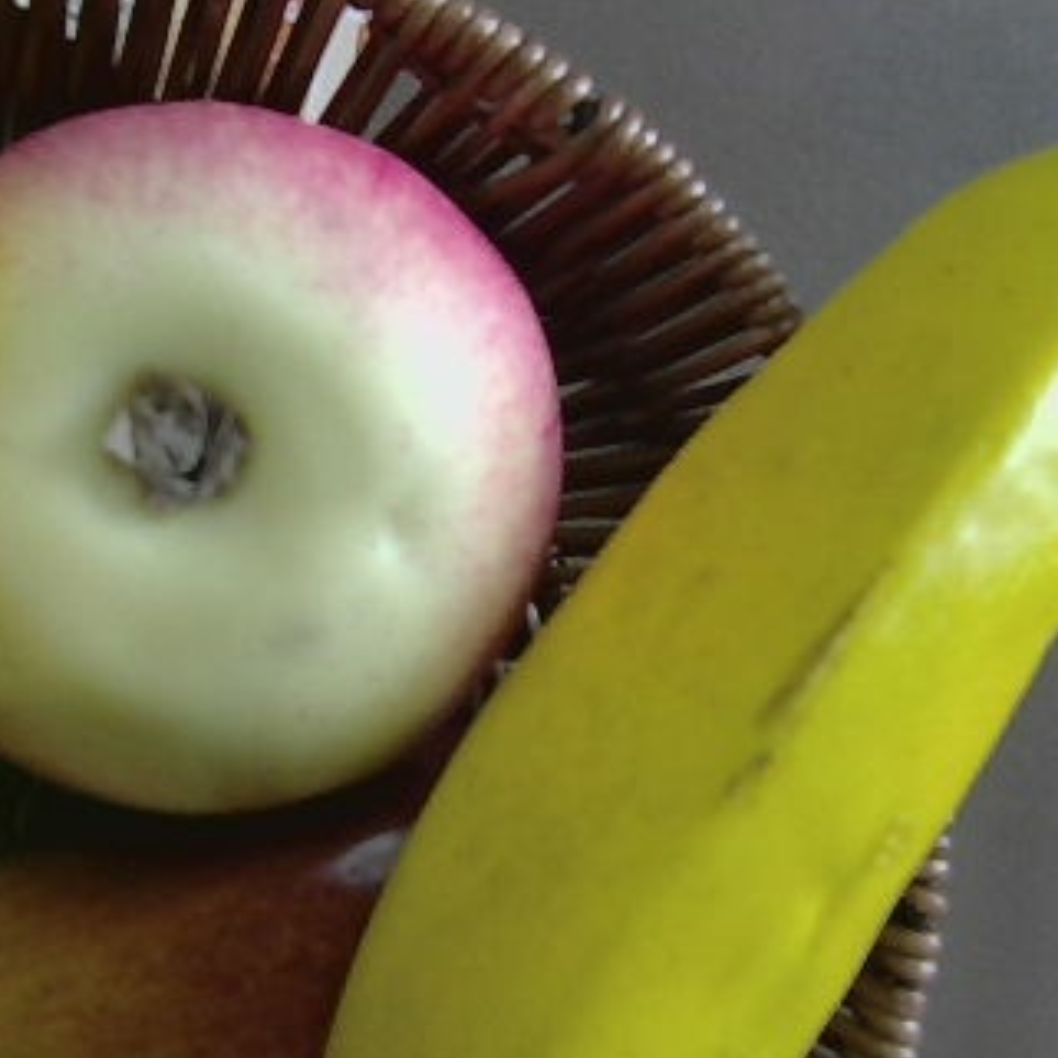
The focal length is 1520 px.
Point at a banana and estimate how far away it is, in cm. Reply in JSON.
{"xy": [664, 852], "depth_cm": 10.8}
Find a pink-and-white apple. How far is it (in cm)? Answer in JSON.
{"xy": [255, 489], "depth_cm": 14.4}
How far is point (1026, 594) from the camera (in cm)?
11.1
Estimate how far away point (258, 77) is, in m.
0.191
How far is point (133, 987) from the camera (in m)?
0.148
